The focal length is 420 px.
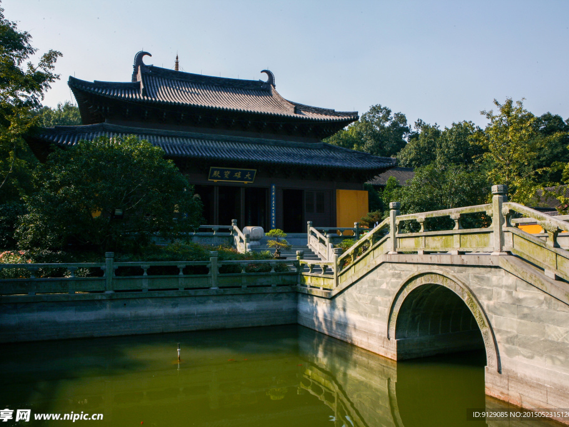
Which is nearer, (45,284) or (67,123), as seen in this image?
(45,284)

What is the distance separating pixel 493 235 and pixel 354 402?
3.62 meters

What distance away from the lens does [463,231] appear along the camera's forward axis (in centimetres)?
711

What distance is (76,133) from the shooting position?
17.2 meters

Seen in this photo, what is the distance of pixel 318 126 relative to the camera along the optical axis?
22224mm

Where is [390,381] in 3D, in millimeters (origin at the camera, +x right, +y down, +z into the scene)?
(1986, 3146, 7904)

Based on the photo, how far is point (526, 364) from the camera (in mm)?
5939

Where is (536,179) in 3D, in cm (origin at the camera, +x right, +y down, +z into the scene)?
(1923, -257, 3186)

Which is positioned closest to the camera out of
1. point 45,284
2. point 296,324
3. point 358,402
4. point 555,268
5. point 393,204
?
point 555,268

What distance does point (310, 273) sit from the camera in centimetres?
1216

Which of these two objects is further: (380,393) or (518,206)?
(380,393)

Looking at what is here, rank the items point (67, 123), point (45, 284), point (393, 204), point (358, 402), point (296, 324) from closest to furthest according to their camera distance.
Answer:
point (358, 402) → point (393, 204) → point (45, 284) → point (296, 324) → point (67, 123)

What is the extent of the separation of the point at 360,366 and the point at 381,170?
13.4 m

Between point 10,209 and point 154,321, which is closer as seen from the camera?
point 154,321

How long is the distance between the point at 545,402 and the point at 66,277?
10.6 m

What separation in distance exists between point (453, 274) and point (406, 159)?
36.7 metres

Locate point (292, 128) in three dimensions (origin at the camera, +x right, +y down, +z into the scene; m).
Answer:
(0.43, -4.42, 21.95)

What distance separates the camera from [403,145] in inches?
2117

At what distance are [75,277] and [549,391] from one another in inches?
409

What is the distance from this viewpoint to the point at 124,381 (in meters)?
8.01

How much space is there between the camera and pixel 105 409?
6.77m

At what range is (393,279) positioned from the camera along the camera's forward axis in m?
8.76

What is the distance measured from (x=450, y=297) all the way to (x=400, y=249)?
1.46m
